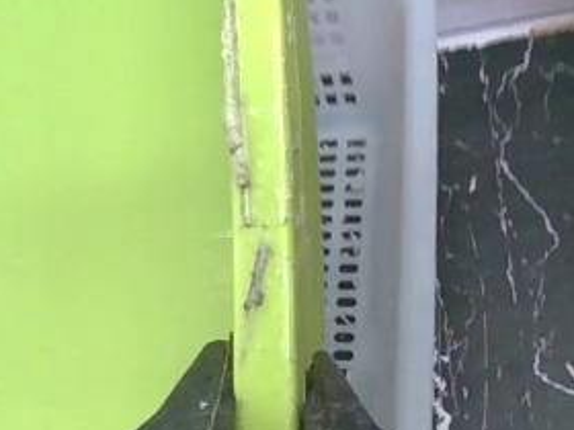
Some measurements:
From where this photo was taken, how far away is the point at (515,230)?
About 18.1 in.

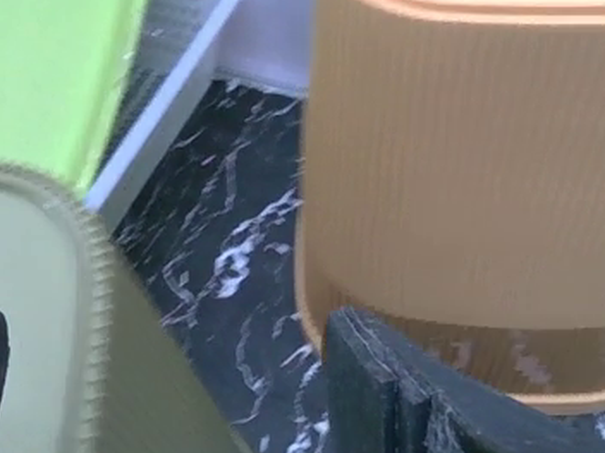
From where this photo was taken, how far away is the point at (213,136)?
About 24.9 in.

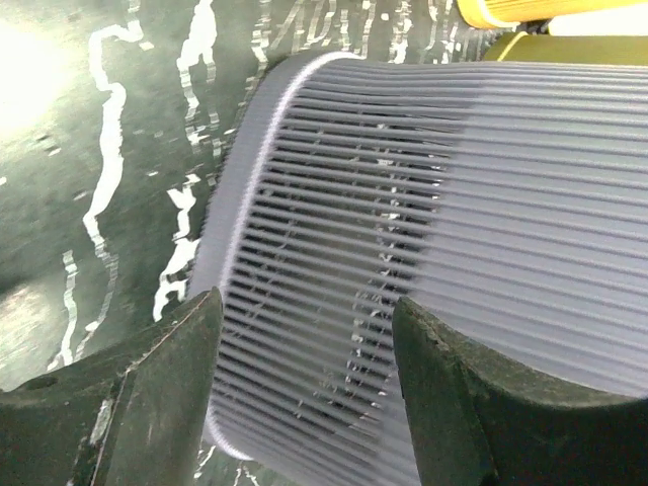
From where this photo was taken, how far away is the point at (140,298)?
About 7.3 in.

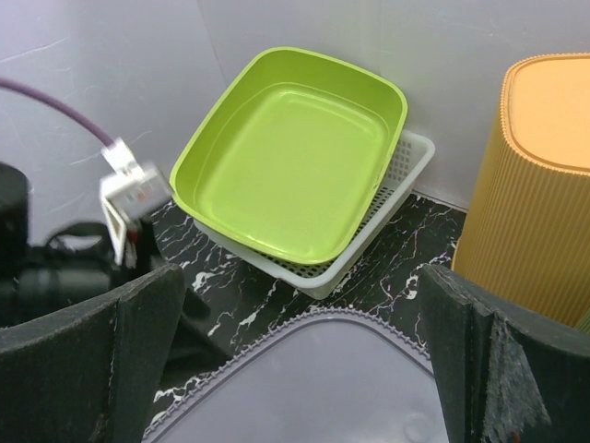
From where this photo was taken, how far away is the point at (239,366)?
About 9.4 in.

